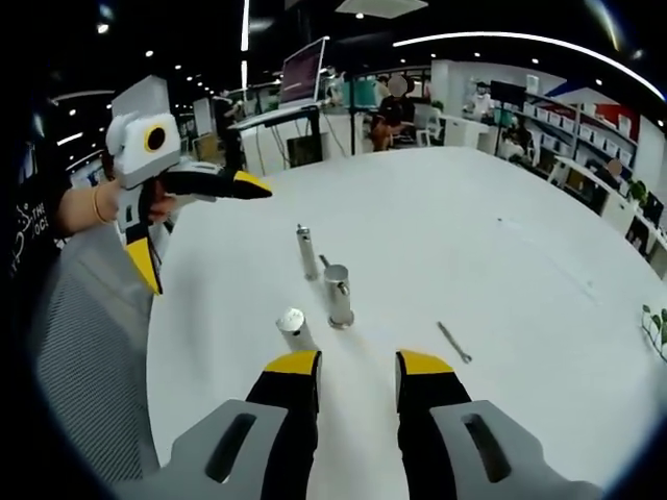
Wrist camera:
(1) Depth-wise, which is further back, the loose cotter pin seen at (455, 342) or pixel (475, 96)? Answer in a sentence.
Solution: In terms of distance to the camera, between the loose cotter pin seen at (455, 342) and pixel (475, 96) the larger belongs to pixel (475, 96).
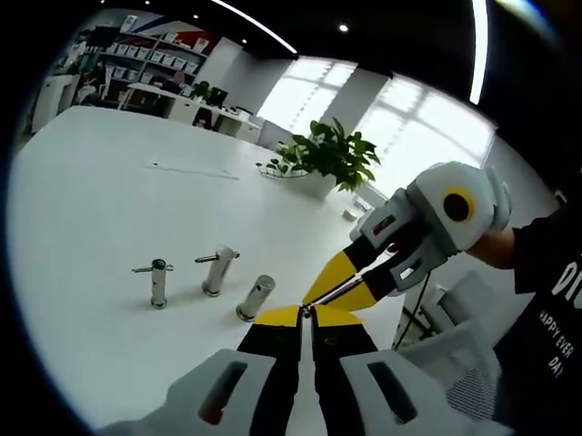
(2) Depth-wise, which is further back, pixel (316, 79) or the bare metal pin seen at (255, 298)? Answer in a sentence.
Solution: In terms of distance to the camera, between pixel (316, 79) and the bare metal pin seen at (255, 298) the larger belongs to pixel (316, 79).
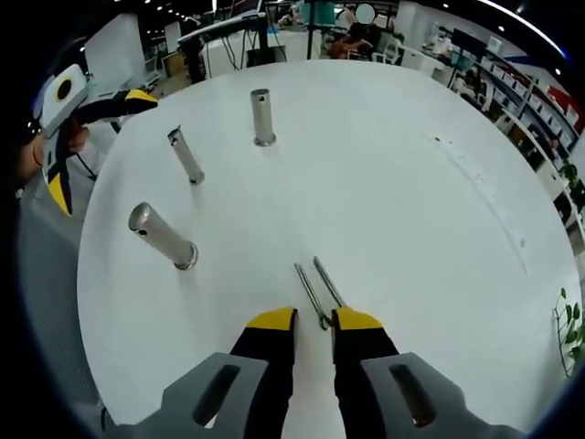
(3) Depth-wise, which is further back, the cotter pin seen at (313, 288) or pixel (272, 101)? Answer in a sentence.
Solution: In terms of distance to the camera, between the cotter pin seen at (313, 288) and pixel (272, 101) the larger belongs to pixel (272, 101).
